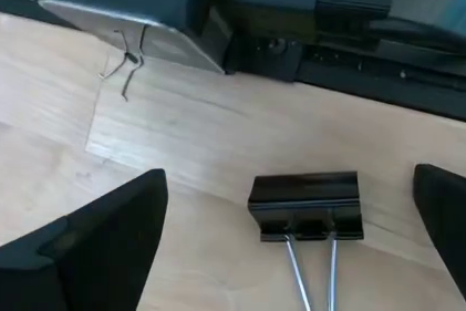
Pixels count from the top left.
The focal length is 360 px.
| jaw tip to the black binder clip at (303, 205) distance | 1.1 centimetres |
